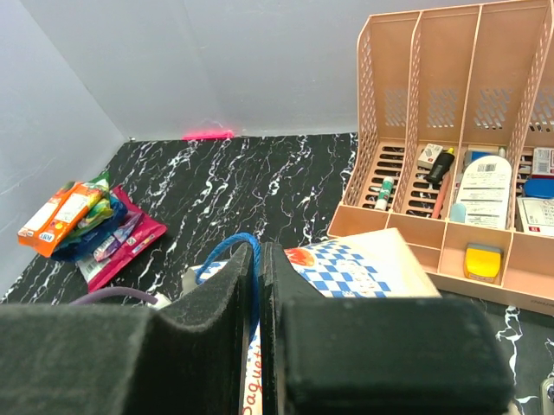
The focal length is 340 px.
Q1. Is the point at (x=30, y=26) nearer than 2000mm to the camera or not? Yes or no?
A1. yes

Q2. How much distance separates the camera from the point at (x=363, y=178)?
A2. 663mm

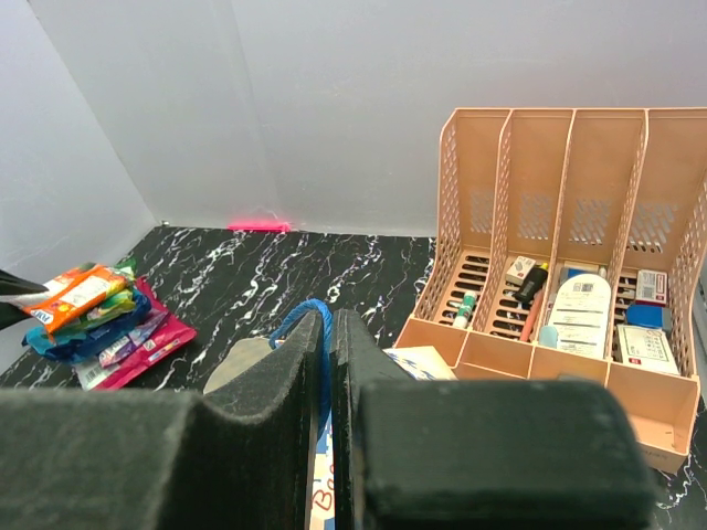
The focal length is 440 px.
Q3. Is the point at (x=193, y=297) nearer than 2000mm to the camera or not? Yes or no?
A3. yes

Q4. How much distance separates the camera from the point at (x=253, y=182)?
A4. 949mm

